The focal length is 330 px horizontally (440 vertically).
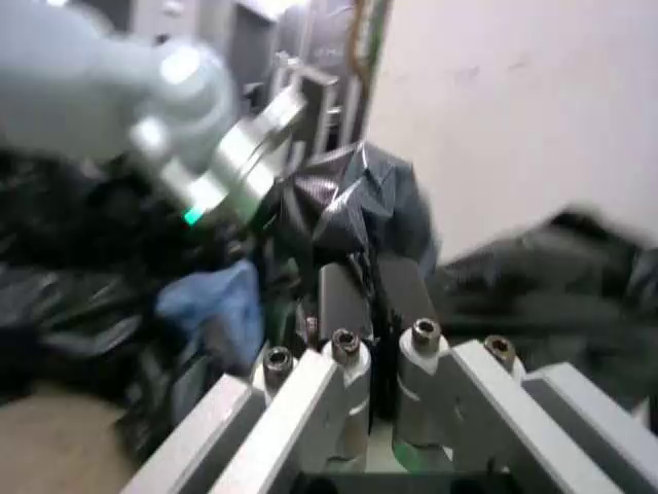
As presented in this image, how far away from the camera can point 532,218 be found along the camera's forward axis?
0.512 m

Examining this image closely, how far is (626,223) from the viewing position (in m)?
0.409
